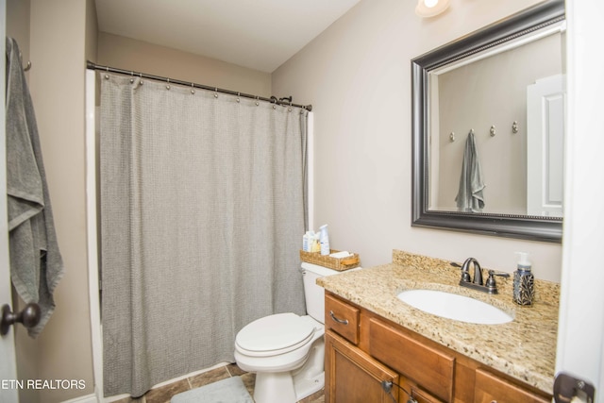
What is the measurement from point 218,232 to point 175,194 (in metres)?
0.39

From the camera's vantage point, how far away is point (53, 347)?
1.42 meters

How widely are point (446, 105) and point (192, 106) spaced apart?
1.54 m

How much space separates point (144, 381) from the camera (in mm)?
1643

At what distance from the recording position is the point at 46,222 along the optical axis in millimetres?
1115

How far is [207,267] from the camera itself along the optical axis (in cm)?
184

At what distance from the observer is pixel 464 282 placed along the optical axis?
3.73 ft

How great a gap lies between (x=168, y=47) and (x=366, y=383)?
2.93 metres

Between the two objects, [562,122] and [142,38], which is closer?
[562,122]

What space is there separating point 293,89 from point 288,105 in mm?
454

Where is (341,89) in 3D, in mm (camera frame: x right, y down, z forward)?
(286, -821, 1940)

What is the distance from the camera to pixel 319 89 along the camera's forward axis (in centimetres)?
216

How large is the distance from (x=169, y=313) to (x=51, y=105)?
1361mm

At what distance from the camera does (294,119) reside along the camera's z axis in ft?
7.16

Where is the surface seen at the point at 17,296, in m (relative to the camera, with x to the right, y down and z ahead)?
(-1.19, 0.40, 1.11)

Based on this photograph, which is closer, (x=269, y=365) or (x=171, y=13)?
(x=269, y=365)

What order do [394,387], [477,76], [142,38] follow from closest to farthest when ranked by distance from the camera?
[394,387] → [477,76] → [142,38]

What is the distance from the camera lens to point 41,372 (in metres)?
1.40

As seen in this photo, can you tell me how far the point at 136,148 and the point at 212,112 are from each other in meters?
0.55

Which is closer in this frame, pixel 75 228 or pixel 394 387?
pixel 394 387

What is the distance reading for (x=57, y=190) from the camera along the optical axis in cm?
142

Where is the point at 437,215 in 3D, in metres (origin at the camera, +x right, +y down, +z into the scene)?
(0.68, 0.07, 1.34)

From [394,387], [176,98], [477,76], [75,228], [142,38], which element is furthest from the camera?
[142,38]
